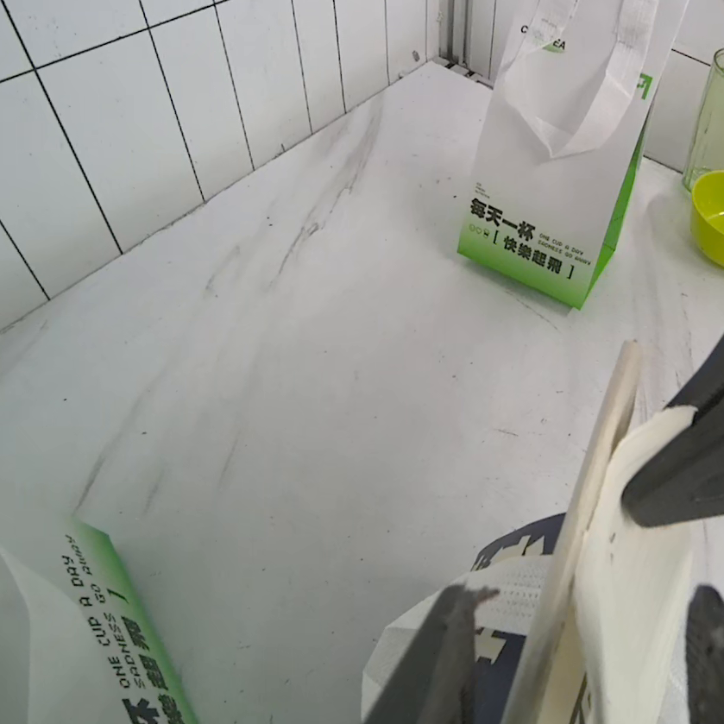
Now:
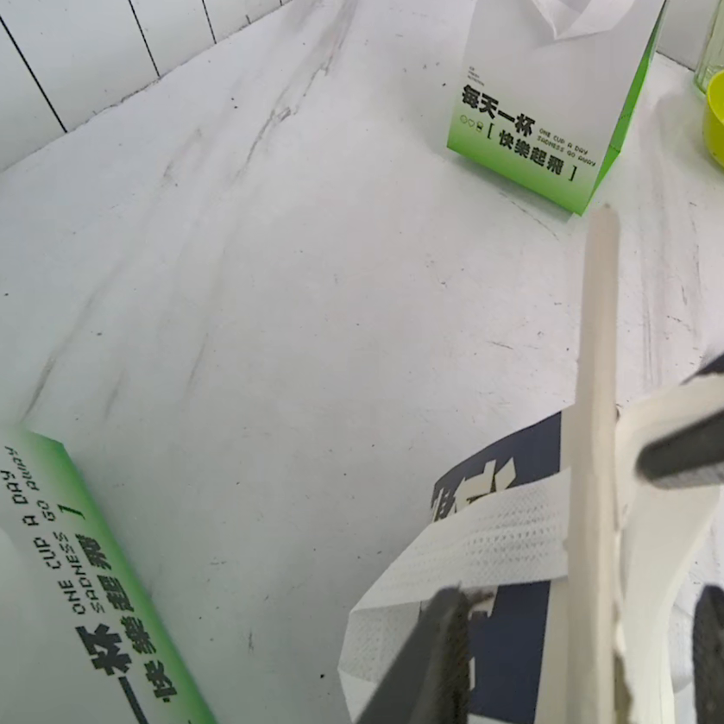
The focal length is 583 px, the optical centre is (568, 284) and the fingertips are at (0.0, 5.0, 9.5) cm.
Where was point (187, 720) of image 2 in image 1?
out of view
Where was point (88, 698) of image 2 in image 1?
out of view
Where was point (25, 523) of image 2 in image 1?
[82, 603]
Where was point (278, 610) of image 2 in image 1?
[297, 693]
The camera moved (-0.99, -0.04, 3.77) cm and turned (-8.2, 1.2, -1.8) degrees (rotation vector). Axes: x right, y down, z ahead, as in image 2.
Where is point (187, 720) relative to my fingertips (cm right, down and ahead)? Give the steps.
In image 1: out of view, so can't triangulate
Estimated depth ≈ 22.3 cm
Right of the camera ≈ -14.7 cm
Down from the camera ≈ 15.7 cm
Offset = (right, down, depth) - fingertips = (-14.7, 15.7, 22.3) - (0.0, 5.0, 9.5) = (-14.7, 10.7, 12.8) cm
Between the fingers? no
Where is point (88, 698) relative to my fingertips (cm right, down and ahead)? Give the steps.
In image 1: out of view, so can't triangulate
Estimated depth ≈ 18.6 cm
Right of the camera ≈ -15.4 cm
Down from the camera ≈ 12.4 cm
Offset = (right, down, depth) - fingertips = (-15.4, 12.4, 18.6) - (0.0, 5.0, 9.5) = (-15.4, 7.4, 9.1) cm
Between the fingers? no
